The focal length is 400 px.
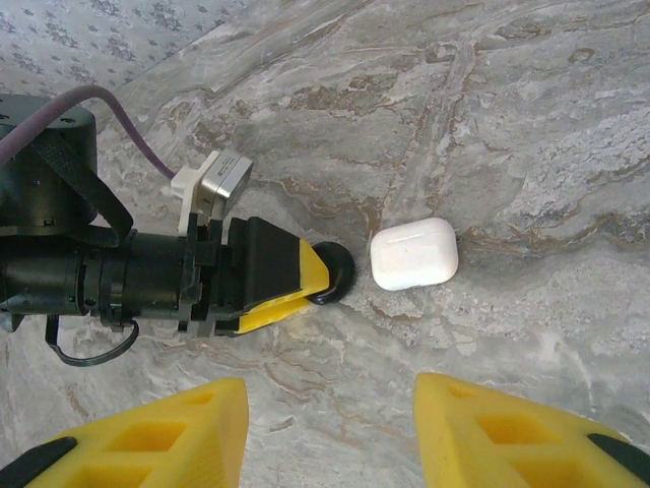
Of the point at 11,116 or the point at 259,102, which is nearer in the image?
the point at 11,116

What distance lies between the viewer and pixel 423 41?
0.344 m

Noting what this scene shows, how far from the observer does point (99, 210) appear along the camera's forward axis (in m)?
0.211

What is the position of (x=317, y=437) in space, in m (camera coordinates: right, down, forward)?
(-0.006, 0.136, 0.278)

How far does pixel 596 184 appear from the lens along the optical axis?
0.234 metres

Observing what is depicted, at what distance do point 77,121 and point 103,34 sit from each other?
54.2 cm

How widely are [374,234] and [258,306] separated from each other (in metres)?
0.108

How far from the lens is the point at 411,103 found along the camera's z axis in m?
0.329

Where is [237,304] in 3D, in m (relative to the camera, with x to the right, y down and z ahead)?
(-0.055, 0.037, 0.244)

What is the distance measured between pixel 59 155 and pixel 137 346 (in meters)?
0.287

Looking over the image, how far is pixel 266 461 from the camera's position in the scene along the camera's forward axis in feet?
0.965

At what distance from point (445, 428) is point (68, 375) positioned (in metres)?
0.542

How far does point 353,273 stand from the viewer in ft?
0.988

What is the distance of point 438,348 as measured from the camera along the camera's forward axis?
0.832 feet

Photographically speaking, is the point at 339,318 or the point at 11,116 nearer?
the point at 11,116

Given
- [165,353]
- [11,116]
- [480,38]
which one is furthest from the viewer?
[165,353]

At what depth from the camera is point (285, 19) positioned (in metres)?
0.471
